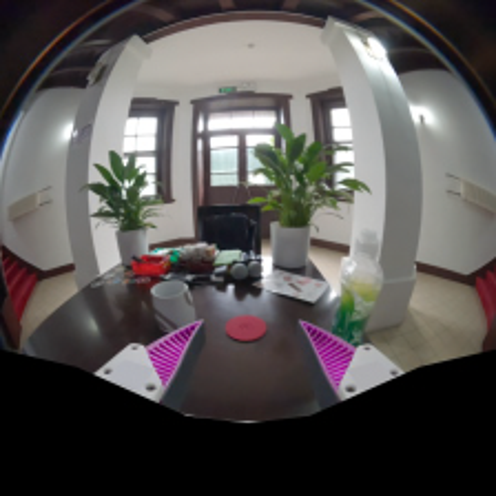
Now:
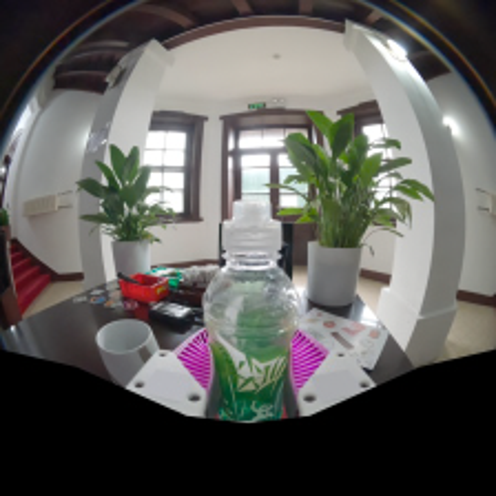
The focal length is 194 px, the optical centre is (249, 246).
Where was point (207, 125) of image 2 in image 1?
[177, 109]
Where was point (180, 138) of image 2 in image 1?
[151, 123]
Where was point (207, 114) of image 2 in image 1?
[177, 98]
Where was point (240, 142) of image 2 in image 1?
[209, 124]
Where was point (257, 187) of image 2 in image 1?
[226, 166]
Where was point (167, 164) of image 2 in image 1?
[139, 150]
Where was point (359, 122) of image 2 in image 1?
[328, 105]
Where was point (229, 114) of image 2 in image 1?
[199, 98]
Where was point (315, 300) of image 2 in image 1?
[278, 264]
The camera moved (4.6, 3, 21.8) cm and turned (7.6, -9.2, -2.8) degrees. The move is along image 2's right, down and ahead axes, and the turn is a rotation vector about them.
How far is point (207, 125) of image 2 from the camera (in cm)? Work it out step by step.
Match in image 1: (177, 109)
Lens distortion: too large to triangulate
Depth ~ 297.6 cm
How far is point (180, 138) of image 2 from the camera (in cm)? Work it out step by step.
Match in image 1: (151, 123)
Lens distortion: too large to triangulate
Depth ~ 302.4 cm
